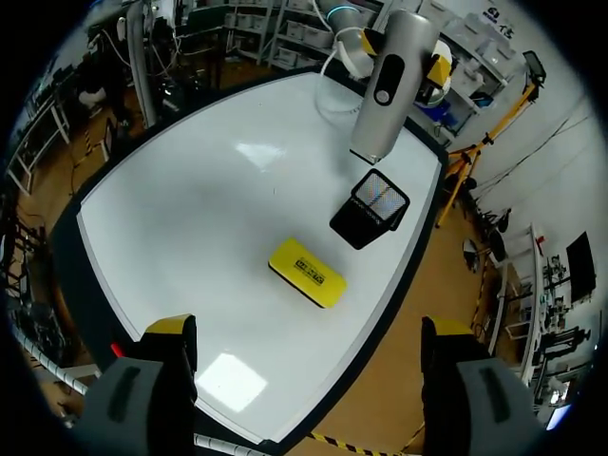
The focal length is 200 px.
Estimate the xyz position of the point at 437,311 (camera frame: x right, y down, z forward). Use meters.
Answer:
(0.995, 0.608, 1.235)

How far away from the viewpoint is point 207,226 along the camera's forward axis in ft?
0.93

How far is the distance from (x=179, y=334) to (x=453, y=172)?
208.3 centimetres

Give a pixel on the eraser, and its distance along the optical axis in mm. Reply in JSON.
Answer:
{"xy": [308, 272], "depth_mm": 270}

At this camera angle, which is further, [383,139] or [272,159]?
[272,159]

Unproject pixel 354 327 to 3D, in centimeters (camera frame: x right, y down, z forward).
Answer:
(7.1, 14.6, 28.1)

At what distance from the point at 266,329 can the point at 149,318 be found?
18.0cm

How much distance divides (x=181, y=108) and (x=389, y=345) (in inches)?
81.04

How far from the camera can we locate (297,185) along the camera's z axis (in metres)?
0.35

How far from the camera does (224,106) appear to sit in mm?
397

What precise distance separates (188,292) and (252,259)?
0.11 m

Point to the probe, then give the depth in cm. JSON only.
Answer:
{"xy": [390, 81], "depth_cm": 13.6}

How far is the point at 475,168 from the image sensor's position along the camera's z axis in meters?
1.59

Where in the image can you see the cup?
[370,209]

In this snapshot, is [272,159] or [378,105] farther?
[272,159]

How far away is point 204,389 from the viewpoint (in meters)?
0.19

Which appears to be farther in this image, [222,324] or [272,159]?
[272,159]

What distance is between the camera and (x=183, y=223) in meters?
0.27

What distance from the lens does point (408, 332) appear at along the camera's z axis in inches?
43.90

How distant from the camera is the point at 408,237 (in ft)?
1.23
